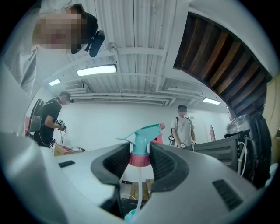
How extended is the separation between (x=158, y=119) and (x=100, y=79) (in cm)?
235.4

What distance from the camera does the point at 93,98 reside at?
2.402 metres

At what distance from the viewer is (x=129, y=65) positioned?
149.4 centimetres

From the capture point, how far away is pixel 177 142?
106.7 cm

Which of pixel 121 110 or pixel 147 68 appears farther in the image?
pixel 121 110

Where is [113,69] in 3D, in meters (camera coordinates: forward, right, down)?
(1.251, -0.586, -0.924)

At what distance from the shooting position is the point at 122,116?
2.173 meters

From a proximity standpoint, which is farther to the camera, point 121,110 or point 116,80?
point 121,110

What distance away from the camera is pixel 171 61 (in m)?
1.119

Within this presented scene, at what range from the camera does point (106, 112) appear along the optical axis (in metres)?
2.244

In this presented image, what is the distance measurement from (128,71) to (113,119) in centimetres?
156.9

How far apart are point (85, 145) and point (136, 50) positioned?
299.2 centimetres

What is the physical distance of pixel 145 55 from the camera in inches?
49.39

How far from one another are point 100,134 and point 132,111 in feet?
4.233

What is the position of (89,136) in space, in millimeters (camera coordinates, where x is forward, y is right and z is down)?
(1811, -1680, 862)

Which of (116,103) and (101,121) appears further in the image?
(116,103)

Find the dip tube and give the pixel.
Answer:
(140, 192)

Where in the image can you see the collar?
[141,160]

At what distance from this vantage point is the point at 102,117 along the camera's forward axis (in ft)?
7.022
